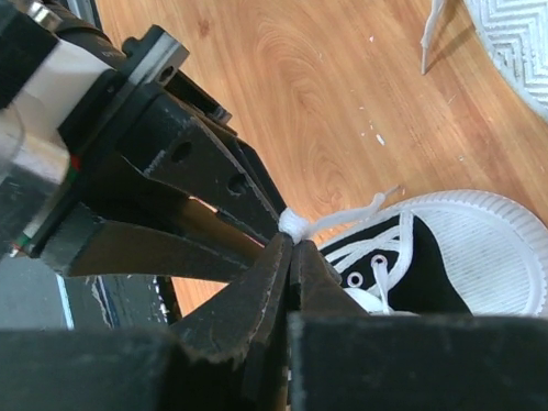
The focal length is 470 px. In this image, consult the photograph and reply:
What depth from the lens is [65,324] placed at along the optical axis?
481 mm

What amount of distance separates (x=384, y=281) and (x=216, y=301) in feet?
0.536

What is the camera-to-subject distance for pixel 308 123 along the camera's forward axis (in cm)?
33.7

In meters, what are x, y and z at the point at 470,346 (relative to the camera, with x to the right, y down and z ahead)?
(0.014, 0.010, 0.032)

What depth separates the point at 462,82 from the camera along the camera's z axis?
27.4 cm

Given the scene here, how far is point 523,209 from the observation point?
22.8cm

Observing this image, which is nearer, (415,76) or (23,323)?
(415,76)

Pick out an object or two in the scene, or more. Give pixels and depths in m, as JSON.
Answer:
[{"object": "white toe cap", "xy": [501, 253], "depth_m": 0.217}]

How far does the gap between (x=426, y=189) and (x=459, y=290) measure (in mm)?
75

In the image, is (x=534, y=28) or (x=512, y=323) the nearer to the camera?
(x=512, y=323)

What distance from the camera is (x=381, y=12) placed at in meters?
0.309

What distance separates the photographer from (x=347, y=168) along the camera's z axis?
1.035ft

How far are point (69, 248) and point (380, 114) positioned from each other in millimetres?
220

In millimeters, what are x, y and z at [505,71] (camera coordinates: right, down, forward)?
(118, -68, 227)

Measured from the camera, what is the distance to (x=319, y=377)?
32 millimetres

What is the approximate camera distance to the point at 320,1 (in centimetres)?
33.9

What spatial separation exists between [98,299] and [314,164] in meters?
0.251

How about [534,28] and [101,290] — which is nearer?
[534,28]
